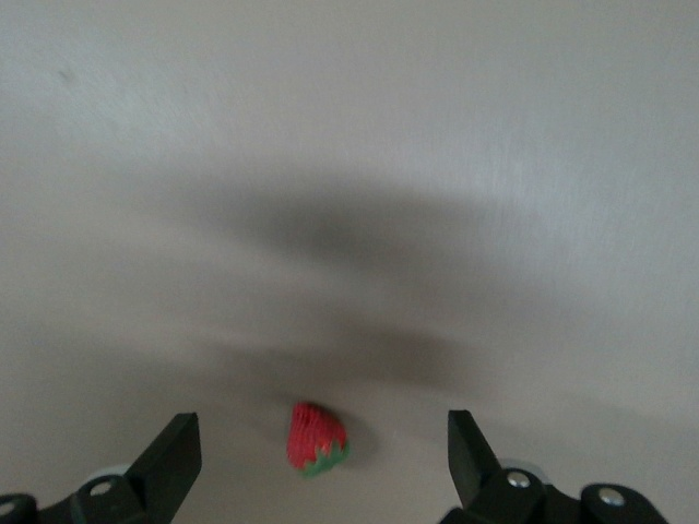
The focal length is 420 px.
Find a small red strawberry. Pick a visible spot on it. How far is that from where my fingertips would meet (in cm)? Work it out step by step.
Where the fingertips would meet: at (324, 417), depth ~ 16.4 cm
Small red strawberry: at (317, 447), depth ~ 20.9 cm
Forward = object depth - fingertip depth = 20.9 - 16.4 = 4.5 cm
Right of the fingertips ~ -0.7 cm
Down from the fingertips ~ 3.1 cm
Distance = sqrt(forward**2 + right**2 + down**2) = sqrt(4.5**2 + (-0.7)**2 + 3.1**2) = 5.5 cm
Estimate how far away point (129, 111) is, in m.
0.227
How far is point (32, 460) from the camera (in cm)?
27.6
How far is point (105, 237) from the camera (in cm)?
24.1
